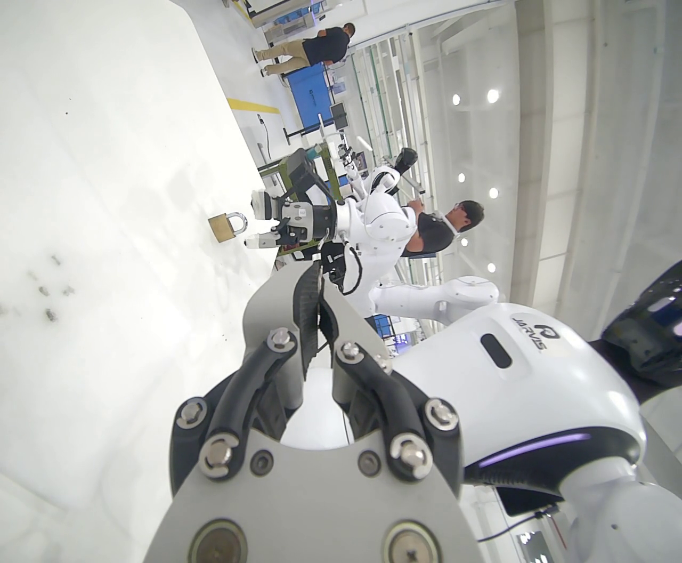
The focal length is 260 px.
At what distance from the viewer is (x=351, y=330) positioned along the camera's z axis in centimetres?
9.8

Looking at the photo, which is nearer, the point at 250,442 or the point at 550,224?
the point at 250,442

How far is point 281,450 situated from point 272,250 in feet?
2.167

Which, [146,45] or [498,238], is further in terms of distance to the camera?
[498,238]

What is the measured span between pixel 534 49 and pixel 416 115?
2290mm

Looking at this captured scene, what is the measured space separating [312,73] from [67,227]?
585.2 cm

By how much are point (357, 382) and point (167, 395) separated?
272 millimetres

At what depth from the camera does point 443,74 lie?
4.235m

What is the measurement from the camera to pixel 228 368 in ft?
1.259

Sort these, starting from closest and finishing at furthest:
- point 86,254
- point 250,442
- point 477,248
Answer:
point 250,442, point 86,254, point 477,248

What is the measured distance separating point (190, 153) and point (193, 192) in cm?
8.0

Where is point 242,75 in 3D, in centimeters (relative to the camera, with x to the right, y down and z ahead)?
(-96.2, -249.2, 292.8)

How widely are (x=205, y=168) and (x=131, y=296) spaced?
314 millimetres

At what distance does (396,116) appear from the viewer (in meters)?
5.031

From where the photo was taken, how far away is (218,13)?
2.582m

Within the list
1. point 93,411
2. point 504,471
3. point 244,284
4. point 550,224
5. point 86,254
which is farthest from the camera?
point 550,224

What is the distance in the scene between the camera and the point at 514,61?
2952 millimetres

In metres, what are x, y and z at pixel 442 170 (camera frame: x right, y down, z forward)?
(2.390, -2.255, 4.993)

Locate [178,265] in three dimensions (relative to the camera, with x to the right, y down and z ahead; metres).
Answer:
(-0.193, -0.024, 0.337)

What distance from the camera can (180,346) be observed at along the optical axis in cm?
30.3

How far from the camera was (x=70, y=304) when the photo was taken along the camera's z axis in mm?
195

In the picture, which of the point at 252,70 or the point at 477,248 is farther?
the point at 477,248

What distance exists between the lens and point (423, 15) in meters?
3.553
